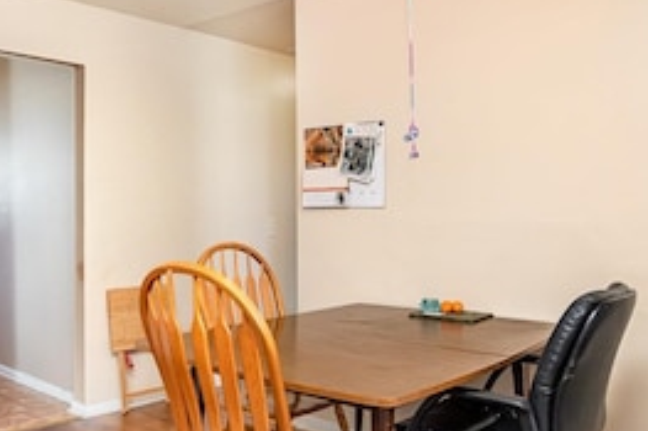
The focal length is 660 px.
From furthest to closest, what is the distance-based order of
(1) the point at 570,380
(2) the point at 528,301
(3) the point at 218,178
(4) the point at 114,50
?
1. (3) the point at 218,178
2. (4) the point at 114,50
3. (2) the point at 528,301
4. (1) the point at 570,380

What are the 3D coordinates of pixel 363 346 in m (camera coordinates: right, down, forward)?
(0.11, 0.43, 2.20)

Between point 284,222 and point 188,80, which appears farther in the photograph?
point 284,222

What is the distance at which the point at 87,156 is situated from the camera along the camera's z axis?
3.52 m

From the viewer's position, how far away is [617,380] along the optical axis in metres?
2.67

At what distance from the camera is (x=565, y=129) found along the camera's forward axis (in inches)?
109

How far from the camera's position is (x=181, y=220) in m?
4.07

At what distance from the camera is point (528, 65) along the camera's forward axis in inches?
112

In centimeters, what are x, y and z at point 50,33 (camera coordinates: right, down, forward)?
(-149, -99, 334)

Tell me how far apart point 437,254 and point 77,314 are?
1.99 metres

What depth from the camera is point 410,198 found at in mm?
3146

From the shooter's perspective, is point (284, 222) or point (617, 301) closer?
point (617, 301)

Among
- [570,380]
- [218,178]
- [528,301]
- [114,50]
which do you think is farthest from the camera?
[218,178]

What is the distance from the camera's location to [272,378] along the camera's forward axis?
1561 mm

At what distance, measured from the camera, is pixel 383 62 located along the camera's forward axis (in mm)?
3215

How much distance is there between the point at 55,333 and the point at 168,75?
1.76 meters

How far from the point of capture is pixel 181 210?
407cm

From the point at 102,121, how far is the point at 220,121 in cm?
95

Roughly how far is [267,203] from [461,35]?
2.12 metres

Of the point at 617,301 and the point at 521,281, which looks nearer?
the point at 617,301

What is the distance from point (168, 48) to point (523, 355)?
2.82 meters

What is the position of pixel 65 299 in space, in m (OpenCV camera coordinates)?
(-1.57, 0.50, 3.73)

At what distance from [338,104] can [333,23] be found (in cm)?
42
